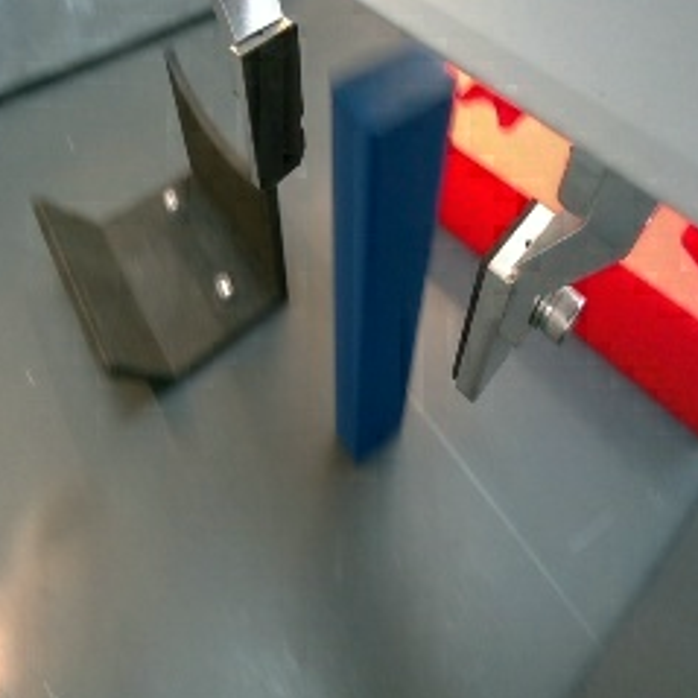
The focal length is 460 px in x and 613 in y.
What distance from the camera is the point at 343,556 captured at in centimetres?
21.6

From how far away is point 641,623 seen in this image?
19.1 centimetres

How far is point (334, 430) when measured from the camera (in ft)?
0.804

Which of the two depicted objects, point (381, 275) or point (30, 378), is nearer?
point (381, 275)

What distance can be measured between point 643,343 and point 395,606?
16.8 centimetres

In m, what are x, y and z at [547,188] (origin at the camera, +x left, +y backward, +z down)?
(-0.113, -0.259, -0.069)

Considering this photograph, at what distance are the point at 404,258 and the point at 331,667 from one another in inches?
5.27

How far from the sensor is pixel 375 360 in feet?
0.611

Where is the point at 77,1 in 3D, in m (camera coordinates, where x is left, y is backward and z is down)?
(0.243, -0.398, -0.233)

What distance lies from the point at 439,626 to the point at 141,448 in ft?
0.535

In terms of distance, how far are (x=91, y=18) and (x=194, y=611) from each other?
1.329 ft

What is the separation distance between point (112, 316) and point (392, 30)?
1.121 feet

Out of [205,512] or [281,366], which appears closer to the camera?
[205,512]

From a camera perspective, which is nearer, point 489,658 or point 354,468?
point 489,658

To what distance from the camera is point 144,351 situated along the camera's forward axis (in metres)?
0.246

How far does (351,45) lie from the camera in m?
0.426

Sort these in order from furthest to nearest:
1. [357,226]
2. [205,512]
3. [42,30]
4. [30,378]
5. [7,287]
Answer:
[42,30]
[7,287]
[30,378]
[205,512]
[357,226]

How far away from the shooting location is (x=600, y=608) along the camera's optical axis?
0.206 metres

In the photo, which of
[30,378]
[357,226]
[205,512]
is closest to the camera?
[357,226]

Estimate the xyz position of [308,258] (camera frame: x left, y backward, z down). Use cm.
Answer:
(2.7, -30.2, -4.5)

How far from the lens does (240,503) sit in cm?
22.7

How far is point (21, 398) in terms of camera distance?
25.2cm

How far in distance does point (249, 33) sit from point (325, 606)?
0.176 metres
